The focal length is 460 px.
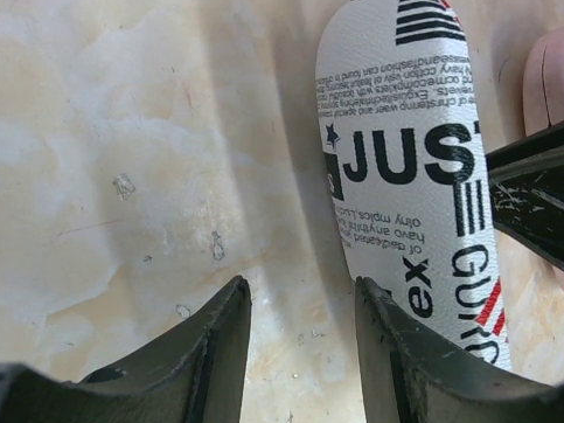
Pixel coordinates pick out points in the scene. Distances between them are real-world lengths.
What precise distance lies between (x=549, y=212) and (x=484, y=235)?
0.241 ft

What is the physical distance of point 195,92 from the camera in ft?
0.52

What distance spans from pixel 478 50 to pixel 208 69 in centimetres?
14.9

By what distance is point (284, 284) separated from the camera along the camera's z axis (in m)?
0.18

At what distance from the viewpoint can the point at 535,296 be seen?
272 mm

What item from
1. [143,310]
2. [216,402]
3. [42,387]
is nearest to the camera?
[42,387]

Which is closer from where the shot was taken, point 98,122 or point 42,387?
point 42,387

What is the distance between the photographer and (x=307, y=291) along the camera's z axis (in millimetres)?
185

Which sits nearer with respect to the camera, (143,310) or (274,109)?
(143,310)

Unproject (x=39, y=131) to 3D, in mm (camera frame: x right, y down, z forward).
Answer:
(-70, -23, 135)

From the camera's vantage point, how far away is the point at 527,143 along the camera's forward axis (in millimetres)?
188

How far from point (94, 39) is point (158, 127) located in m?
0.03

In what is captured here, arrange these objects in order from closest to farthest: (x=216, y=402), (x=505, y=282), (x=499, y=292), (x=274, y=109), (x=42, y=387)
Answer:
(x=42, y=387), (x=216, y=402), (x=499, y=292), (x=274, y=109), (x=505, y=282)

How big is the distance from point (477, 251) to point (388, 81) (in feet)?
0.16

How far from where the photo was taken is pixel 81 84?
140mm

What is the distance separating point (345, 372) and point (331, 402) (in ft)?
0.05

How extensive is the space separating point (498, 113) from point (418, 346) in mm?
197

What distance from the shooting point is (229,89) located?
0.16 meters

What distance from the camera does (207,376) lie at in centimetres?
8.2

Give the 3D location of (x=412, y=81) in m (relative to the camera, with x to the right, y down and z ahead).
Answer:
(0.032, -0.032, 0.111)

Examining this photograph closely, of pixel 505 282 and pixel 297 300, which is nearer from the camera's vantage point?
pixel 297 300

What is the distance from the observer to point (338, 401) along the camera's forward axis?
0.20 meters

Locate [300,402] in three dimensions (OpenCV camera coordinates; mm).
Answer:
(8, 80, 186)
